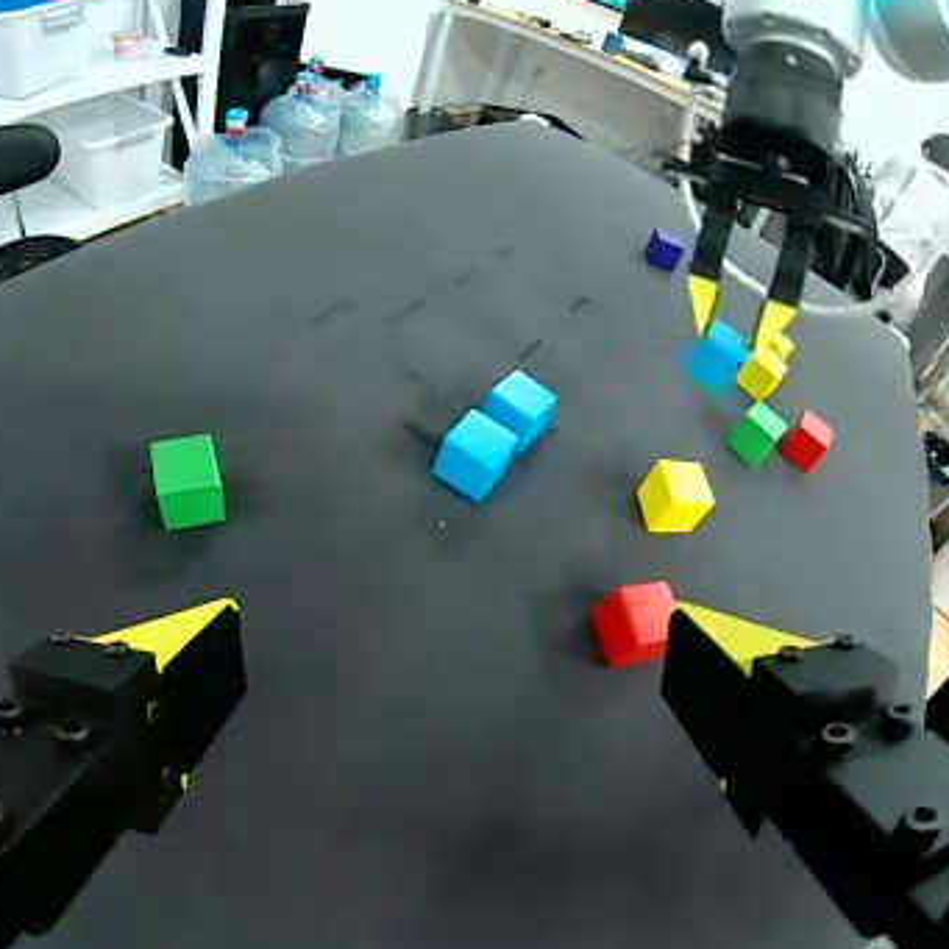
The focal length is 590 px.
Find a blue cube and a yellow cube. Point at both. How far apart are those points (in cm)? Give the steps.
Blue cube: at (477, 446), depth ≈ 29.3 cm
Yellow cube: at (677, 496), depth ≈ 30.2 cm
Difference in the image plane ≈ 11.5 cm
Depth difference = 30.2 - 29.3 = 0.9 cm
Distance = sqrt(difference in the image plane^2 + depth difference^2) = sqrt(11.5^2 + 0.9^2) = 11.5 cm
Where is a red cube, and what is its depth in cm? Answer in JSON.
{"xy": [633, 619], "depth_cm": 24.0}
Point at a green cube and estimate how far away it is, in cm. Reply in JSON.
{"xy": [187, 474], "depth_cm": 23.9}
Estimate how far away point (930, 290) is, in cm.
197.9
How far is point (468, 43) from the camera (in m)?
2.805
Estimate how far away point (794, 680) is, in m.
0.063
